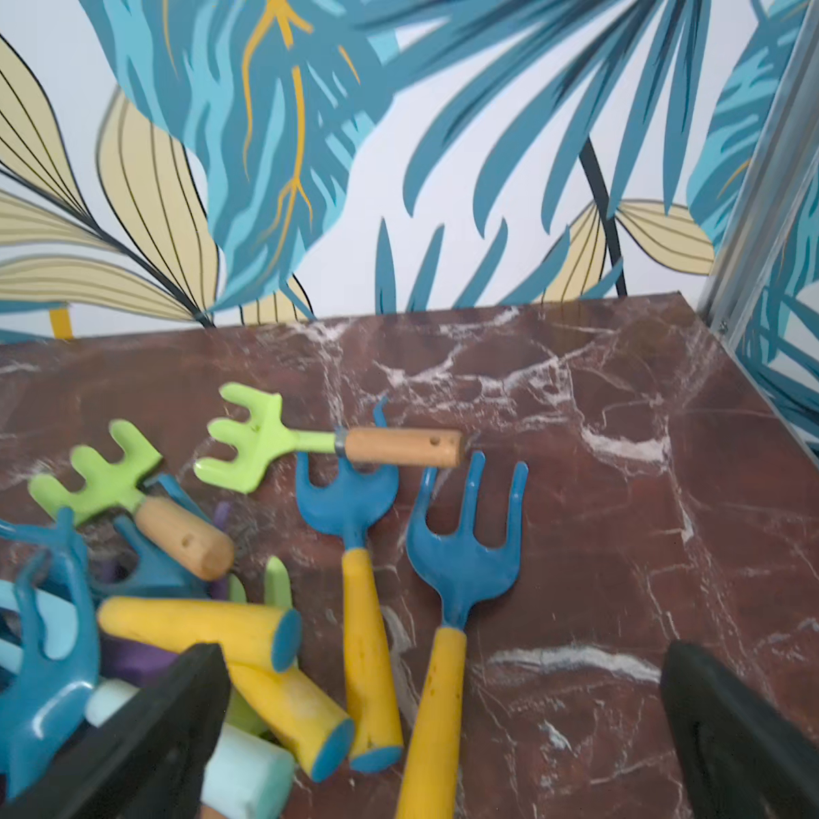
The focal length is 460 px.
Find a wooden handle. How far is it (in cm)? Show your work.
Pixel: (372, 445)
Endpoints: (344, 445), (462, 449)
Size in pixels = √((462 - 344)² + (449 - 445)²) = 118 px
Physical size ≈ 8.1 cm
Depth = focal length · physical size / size in pixels = 460 · 8.1 / 118 = 31.6 cm
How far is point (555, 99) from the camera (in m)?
0.375
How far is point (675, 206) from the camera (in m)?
0.435
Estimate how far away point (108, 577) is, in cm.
27.2
